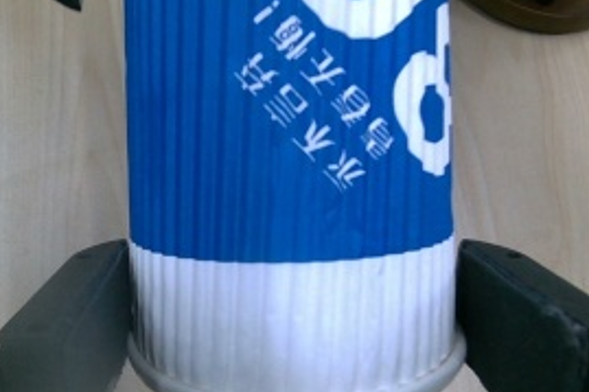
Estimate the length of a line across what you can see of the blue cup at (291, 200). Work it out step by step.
Actual size ≈ 5.3 cm
Endpoints: (130, 203), (452, 199)
Size in the image = √((452 - 130)² + (203 - 199)²) = 322 px
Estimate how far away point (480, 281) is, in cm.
8.5
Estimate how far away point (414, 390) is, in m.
0.08
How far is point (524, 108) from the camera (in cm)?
20.5
